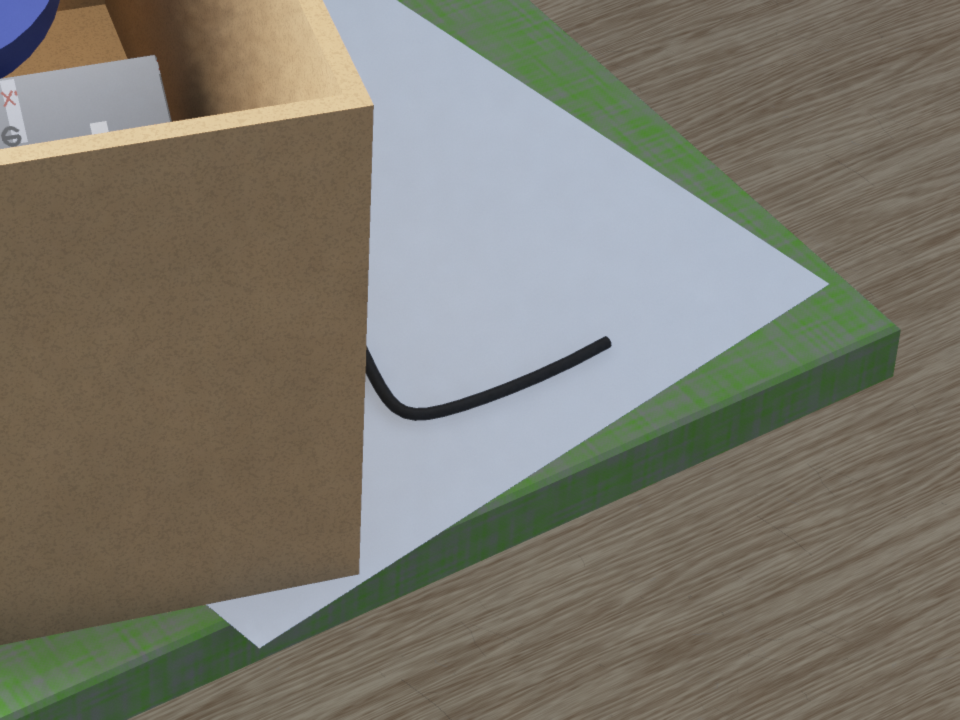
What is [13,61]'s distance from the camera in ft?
4.477

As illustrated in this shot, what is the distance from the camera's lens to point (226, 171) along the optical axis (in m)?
1.154

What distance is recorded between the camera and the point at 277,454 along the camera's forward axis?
1.247 m

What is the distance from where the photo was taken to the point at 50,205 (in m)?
1.140

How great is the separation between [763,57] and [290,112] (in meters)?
1.923

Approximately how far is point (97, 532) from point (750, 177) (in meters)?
1.720

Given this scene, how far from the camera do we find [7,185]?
1.129 metres

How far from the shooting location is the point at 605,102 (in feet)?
5.008

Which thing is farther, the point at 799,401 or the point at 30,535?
the point at 799,401

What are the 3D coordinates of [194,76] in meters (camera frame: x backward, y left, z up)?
(-1.394, 0.114, 0.113)

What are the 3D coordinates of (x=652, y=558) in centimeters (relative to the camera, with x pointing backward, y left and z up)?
(-256.8, -12.7, -14.6)

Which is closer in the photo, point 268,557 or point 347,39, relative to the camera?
point 268,557

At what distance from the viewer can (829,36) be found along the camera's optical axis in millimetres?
3067

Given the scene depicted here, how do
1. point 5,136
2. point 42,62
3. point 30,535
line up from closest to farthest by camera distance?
point 30,535 < point 5,136 < point 42,62

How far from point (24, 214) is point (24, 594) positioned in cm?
17.5

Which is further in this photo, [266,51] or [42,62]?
[42,62]

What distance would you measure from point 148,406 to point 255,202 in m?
0.092

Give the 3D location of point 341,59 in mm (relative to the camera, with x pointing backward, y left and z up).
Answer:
(-1174, 47, 101)

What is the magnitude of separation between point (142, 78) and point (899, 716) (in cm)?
122.9

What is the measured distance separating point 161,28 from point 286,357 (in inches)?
10.65

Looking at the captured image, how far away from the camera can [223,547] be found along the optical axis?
4.164 feet

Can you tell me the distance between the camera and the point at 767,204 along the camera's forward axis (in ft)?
9.470

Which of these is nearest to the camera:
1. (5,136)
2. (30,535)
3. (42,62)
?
(30,535)
